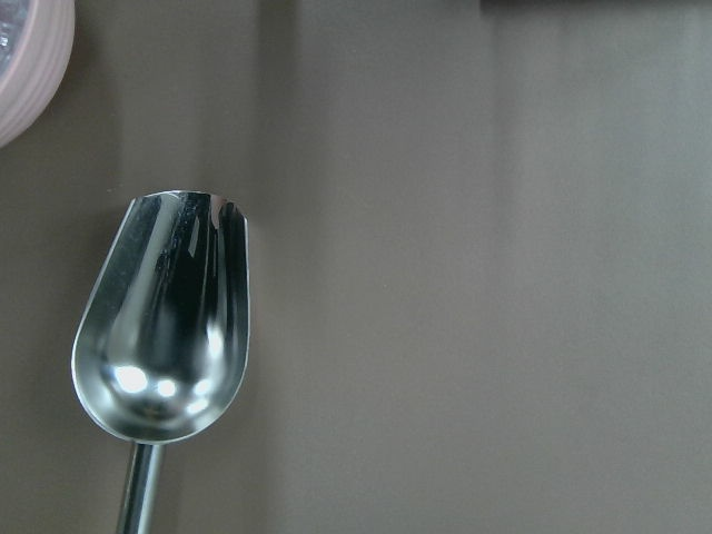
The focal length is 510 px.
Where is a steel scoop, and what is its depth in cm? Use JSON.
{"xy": [166, 334], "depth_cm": 30.4}
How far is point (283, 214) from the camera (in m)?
0.330
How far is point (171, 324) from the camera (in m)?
0.305
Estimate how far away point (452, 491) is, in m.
0.340
